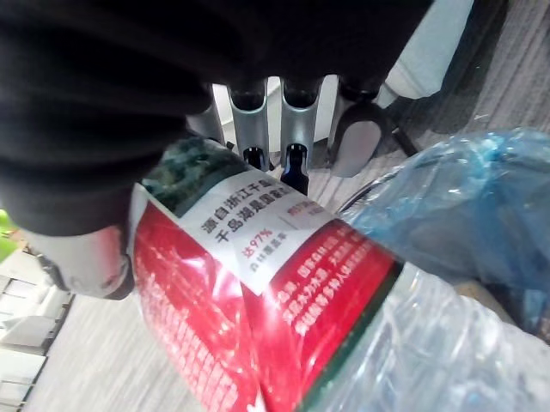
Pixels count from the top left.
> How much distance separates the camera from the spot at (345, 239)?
0.068 m
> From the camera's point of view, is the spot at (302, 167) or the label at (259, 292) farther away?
the spot at (302, 167)
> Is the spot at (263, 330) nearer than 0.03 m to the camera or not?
no
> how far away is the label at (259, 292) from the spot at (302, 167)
0.086 m
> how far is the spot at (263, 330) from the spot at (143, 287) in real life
0.042 m
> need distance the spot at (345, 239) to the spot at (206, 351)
0.047 m
